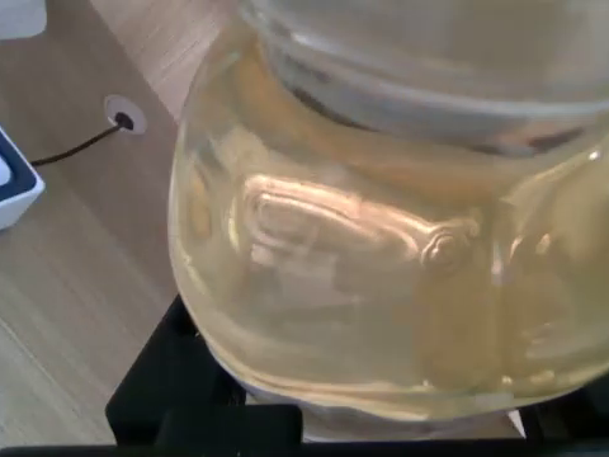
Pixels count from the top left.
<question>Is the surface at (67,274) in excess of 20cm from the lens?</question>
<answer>Yes.</answer>
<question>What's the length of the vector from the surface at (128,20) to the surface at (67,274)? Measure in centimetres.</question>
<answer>Straight line: 35.9cm.</answer>
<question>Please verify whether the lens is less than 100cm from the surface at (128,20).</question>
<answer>Yes.</answer>
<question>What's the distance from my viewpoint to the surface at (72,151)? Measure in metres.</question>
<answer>The surface at (72,151) sits about 0.445m away.</answer>
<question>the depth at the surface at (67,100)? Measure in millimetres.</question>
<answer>468mm or so.</answer>
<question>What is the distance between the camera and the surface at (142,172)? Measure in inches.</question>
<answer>Depth: 20.1in.</answer>
